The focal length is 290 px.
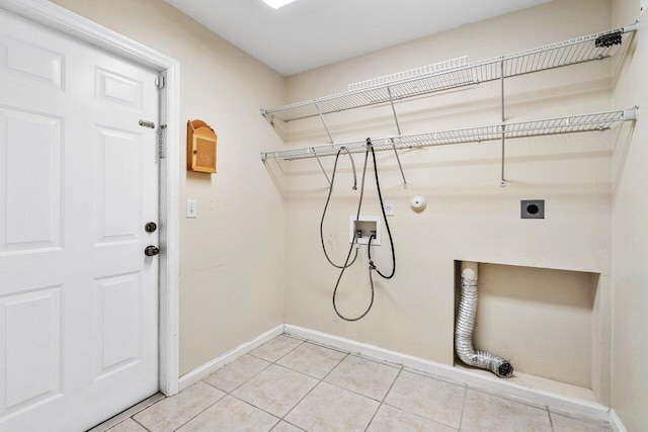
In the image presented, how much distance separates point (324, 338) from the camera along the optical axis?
8.45ft

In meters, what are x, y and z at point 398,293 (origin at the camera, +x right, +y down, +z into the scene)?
(0.58, 0.61, 2.26)

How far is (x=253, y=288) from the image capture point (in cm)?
248

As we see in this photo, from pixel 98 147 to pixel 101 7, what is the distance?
0.72 meters

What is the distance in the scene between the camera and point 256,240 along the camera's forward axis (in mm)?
2496

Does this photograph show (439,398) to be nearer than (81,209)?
No

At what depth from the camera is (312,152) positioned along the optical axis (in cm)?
231

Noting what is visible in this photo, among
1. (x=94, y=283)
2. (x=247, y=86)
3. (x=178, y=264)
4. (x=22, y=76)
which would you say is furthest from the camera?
(x=247, y=86)

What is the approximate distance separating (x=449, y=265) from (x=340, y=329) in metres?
1.08

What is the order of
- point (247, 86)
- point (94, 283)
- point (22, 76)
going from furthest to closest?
point (247, 86) → point (94, 283) → point (22, 76)

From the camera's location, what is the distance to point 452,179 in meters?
2.04

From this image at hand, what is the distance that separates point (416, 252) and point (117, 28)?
2299 millimetres

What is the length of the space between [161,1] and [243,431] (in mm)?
2535

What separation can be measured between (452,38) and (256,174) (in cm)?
178

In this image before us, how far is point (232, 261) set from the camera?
228 centimetres

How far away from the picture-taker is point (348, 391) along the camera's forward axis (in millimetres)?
1918

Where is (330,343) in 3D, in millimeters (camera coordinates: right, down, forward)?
(58, 1115, 2539)

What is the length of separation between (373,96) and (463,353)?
1.97 m

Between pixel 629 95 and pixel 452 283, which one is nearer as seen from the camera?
pixel 629 95

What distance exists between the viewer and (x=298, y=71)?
2.69 m

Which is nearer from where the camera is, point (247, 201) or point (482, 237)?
point (482, 237)

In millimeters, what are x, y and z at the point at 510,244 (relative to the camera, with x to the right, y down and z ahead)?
(1207, 183, 1878)

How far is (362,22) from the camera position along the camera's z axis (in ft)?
6.49
